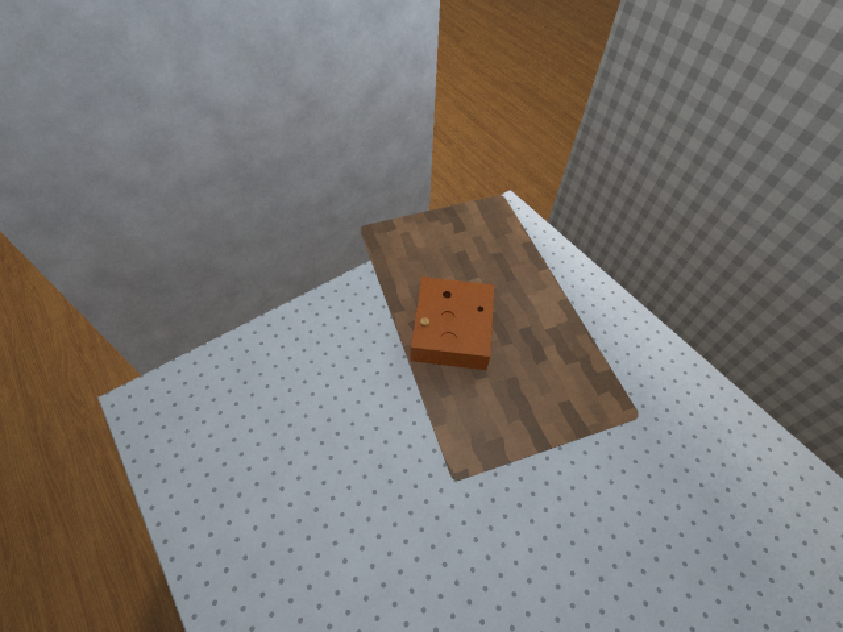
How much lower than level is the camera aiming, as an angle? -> approx. 56°
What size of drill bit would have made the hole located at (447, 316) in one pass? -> approx. 2.3 centimetres
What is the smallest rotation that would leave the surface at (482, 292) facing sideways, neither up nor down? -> approx. 90°
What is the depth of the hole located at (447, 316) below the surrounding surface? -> approx. 0.5 centimetres
